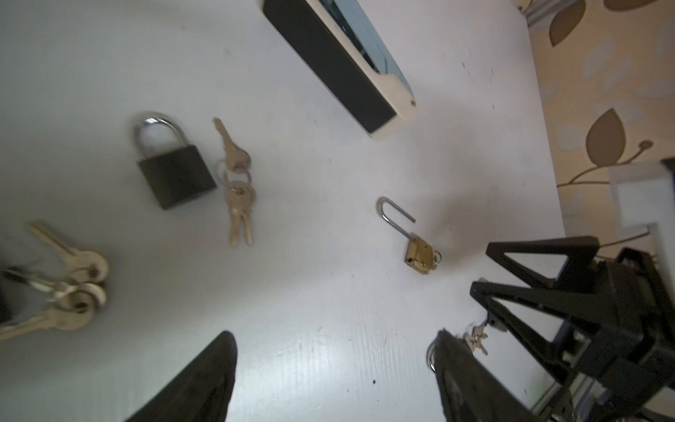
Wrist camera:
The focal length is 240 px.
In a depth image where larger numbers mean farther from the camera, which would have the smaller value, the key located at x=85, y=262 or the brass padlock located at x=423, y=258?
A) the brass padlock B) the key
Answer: B) the key
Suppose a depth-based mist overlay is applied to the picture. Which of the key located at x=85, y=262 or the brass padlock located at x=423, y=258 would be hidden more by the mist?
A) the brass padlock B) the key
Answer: A) the brass padlock
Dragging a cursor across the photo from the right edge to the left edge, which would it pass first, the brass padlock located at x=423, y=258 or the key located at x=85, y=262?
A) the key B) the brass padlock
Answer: B) the brass padlock
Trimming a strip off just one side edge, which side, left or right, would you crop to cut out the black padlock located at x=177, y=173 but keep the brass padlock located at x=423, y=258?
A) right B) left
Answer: B) left
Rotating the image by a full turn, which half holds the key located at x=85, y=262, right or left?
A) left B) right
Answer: A) left
